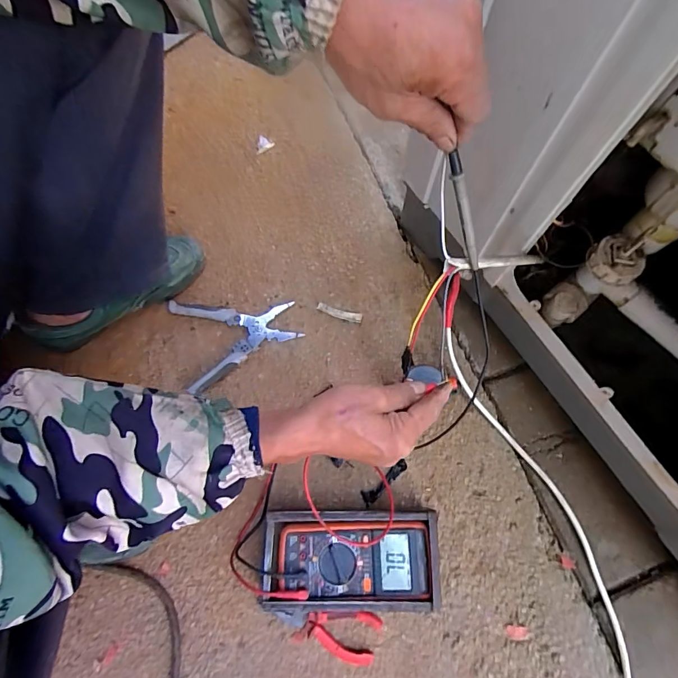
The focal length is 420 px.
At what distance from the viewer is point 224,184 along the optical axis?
0.713 meters

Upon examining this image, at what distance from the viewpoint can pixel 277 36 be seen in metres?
0.241

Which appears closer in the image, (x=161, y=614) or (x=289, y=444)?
(x=289, y=444)

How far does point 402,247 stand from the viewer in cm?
67.5

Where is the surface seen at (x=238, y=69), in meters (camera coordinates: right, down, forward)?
(-0.191, -0.509, 0.788)

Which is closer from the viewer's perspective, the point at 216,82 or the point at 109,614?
the point at 109,614

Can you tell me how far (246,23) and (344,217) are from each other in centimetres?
43.4

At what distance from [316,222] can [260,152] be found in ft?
0.568

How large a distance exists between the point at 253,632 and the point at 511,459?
1.296 feet

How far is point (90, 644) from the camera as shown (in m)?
0.506

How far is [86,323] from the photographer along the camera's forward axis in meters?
0.558

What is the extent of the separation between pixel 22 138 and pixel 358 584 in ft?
1.817

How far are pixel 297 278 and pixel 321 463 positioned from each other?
0.932 feet

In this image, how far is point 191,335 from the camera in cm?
63.0

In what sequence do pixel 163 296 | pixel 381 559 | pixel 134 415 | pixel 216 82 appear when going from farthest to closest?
1. pixel 216 82
2. pixel 163 296
3. pixel 381 559
4. pixel 134 415

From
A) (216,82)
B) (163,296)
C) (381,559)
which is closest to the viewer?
(381,559)

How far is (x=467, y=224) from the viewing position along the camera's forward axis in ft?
1.169

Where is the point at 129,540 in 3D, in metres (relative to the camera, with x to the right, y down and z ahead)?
(-0.177, 0.171, 0.352)

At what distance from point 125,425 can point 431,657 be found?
0.459 meters

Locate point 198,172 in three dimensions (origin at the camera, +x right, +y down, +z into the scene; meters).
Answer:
(-0.242, -0.289, 0.721)

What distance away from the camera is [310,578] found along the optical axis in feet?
1.589

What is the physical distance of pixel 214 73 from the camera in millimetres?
788
